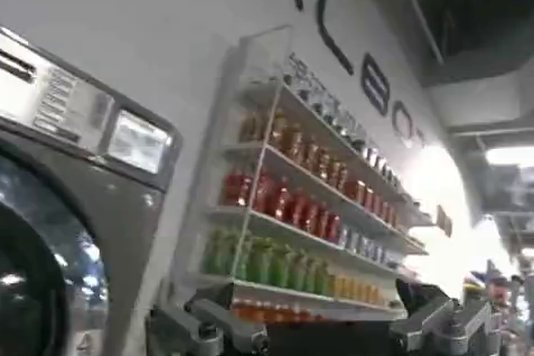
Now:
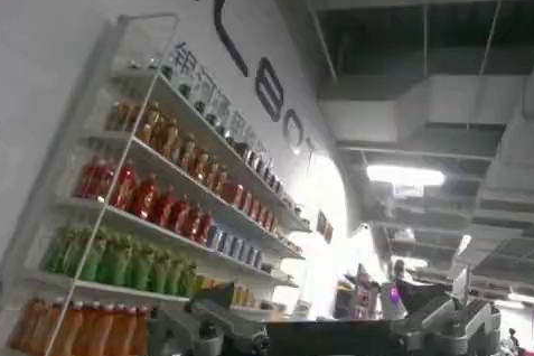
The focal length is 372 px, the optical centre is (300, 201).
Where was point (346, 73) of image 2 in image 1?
[452, 54]
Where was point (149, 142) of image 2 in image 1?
[278, 148]
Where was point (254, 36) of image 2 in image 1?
[356, 34]
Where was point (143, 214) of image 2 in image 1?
[279, 216]
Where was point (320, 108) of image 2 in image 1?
[427, 95]
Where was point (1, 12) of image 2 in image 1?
[154, 55]
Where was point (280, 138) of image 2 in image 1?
[390, 132]
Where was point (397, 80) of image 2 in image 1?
[516, 49]
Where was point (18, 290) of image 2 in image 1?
[186, 290]
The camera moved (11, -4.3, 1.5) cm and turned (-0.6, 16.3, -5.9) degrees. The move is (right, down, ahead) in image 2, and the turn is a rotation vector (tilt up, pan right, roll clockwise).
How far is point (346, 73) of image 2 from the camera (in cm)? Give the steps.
Same point in image 1: (452, 54)
Lens distortion: small
Without the rotation = (452, 54) rotated by (0.6, -16.3, 5.9) degrees = (352, 71)
Disparity in x = 352 − 346 = 6 px, too small to triangulate
Depth by eye ≈ 477.8 cm
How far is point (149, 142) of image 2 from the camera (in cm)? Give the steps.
Same point in image 1: (278, 148)
Lens distortion: small
Without the rotation = (278, 148) rotated by (0.6, -16.3, 5.9) degrees = (173, 133)
Disparity in x = 173 − 149 = 24 px
Pixels from centre = 173 − 300 = -127 px
Depth = (focal length × move right − pixels from centre × move ahead) ÷ disparity = (372 × 11 − (-127) × 1.5) ÷ 24 = (4092 − (-190.5)) ÷ 24 = 4282.5 ÷ 24 = 178.4 cm
